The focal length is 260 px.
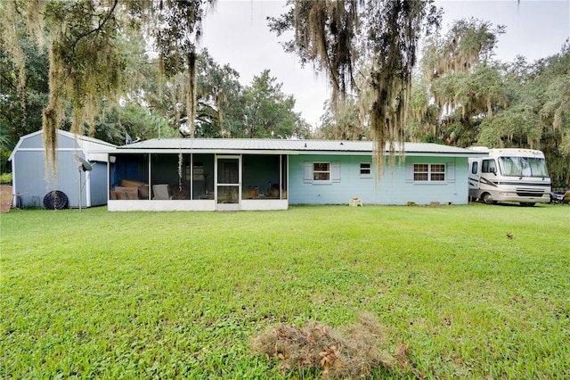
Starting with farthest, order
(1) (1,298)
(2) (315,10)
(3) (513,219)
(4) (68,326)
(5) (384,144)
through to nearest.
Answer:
(3) (513,219) > (5) (384,144) > (2) (315,10) > (1) (1,298) > (4) (68,326)

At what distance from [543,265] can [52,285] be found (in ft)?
21.5

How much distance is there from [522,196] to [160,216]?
1400 centimetres

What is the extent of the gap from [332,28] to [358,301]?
3474mm

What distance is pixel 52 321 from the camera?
2330 millimetres

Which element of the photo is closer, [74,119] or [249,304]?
[249,304]

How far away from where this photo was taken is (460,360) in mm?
1910

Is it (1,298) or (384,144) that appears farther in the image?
(384,144)

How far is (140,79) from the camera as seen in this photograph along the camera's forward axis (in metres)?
6.55

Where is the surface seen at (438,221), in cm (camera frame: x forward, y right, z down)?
(723, 430, 88)

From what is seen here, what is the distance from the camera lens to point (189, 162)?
11.2 m

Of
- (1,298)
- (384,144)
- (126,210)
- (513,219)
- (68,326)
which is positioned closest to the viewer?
(68,326)

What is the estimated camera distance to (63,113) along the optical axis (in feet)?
12.3

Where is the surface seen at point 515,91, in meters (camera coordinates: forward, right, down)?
(14.67, 13.07, -5.59)

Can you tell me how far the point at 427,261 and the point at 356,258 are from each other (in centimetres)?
106

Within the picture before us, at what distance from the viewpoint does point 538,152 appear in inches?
441

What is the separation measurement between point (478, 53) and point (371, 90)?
1613 cm

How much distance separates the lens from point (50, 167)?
436cm

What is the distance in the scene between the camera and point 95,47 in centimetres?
343

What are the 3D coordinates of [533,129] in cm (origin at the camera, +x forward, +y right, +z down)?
(1302, 1254, -303)

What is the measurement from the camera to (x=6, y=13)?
3.01 metres

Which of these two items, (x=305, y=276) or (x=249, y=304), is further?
(x=305, y=276)

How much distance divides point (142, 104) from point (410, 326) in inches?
756
